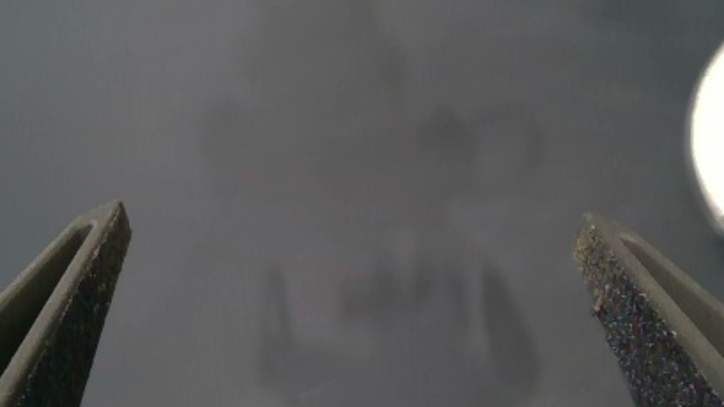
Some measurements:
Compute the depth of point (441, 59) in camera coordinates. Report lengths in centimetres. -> about 28.4 centimetres
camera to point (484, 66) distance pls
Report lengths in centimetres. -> about 28.3 centimetres
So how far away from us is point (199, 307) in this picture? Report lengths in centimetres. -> about 28.4 centimetres
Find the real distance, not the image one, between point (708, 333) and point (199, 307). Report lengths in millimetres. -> about 235 millimetres
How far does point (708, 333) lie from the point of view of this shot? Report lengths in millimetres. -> about 97 millimetres
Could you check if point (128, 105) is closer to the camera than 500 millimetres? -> yep
